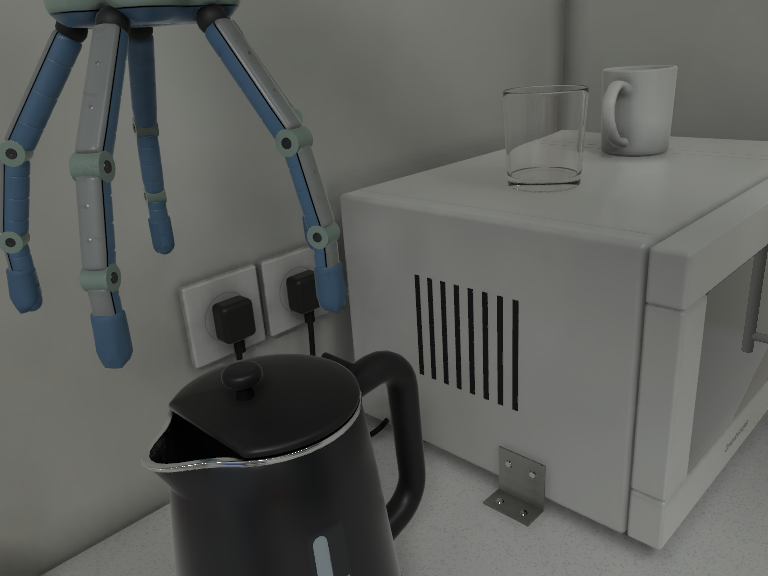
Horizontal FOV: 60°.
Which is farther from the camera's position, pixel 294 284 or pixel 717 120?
pixel 717 120

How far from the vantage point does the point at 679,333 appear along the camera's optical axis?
1.549ft

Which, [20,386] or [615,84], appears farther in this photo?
[615,84]

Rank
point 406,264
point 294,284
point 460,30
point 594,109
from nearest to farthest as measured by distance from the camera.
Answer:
1. point 406,264
2. point 294,284
3. point 460,30
4. point 594,109

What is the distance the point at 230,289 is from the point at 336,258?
0.337m

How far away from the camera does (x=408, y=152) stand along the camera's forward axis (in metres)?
0.812

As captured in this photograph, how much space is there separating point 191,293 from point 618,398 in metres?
0.388

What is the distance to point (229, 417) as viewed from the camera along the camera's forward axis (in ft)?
1.250

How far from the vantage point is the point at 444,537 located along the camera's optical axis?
1.939 feet

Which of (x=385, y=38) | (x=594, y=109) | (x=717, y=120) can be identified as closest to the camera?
(x=385, y=38)

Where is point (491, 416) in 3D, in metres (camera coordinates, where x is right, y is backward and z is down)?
(0.101, -0.627, 0.121)

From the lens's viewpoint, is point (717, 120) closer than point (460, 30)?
No

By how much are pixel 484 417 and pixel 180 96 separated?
40.4cm

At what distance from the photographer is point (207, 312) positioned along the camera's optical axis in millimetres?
641

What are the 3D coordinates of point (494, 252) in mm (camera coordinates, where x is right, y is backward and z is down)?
(94, -566, -30)

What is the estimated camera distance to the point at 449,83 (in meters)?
0.840

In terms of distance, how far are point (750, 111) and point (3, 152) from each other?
33.88 inches

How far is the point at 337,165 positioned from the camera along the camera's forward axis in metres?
0.734

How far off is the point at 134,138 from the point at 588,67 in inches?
27.60

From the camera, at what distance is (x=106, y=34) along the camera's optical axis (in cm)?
29.6

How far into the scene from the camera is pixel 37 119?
34.2 centimetres

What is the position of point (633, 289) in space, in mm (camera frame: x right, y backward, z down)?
(182, -486, 1)

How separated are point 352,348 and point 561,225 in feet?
1.175
